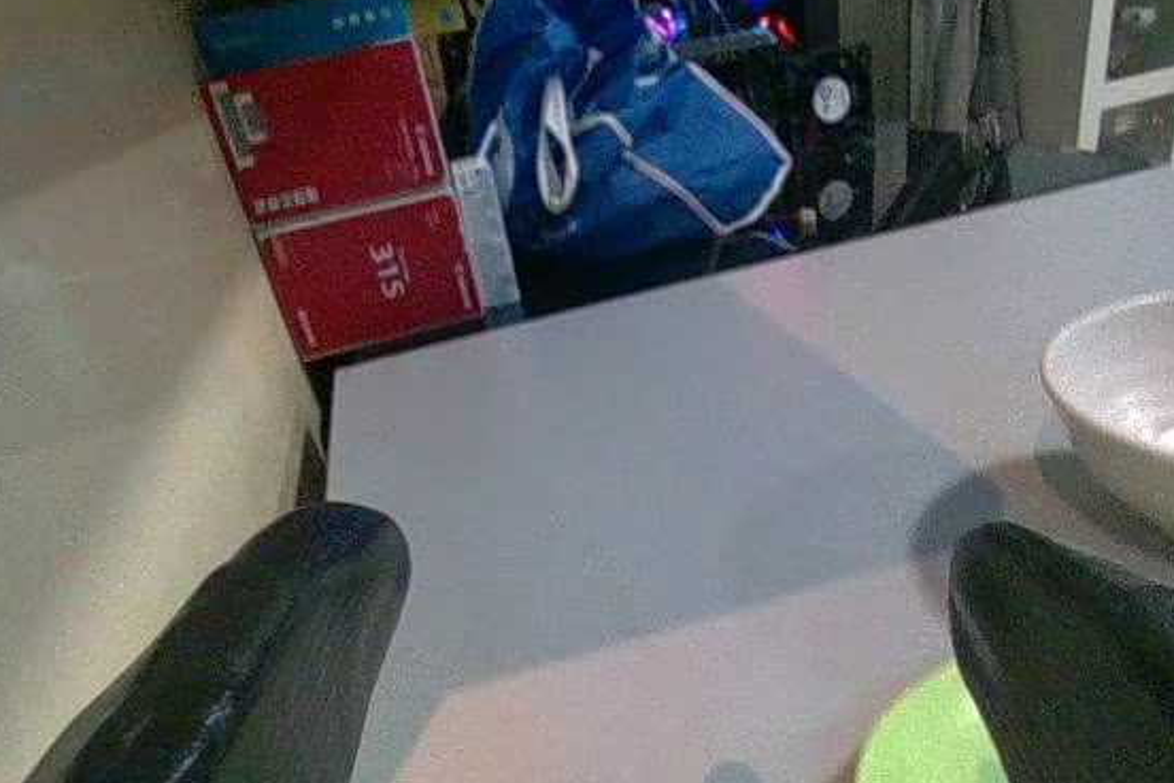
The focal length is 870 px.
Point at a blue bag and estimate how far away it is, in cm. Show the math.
Location: (622, 152)
Opposite edges: (474, 107), (770, 132)
Apparent span = sqrt((770 - 474)^2 + (132 - 107)^2) = 297 px
Physical span ≈ 27.0 cm
Distance = focal length * physical span / apparent span = 870 * 27.0 / 297 = 79.1 cm
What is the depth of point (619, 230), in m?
0.765
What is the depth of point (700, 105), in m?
0.780
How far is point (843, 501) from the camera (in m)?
0.380
